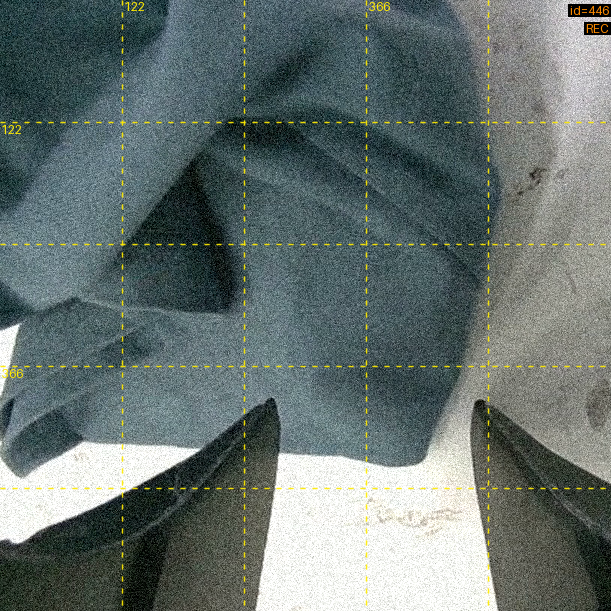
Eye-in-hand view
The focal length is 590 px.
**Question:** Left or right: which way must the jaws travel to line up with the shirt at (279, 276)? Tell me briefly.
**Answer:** Left, that's it.

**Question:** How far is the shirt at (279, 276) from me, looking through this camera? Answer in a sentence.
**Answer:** It's about 155mm away.

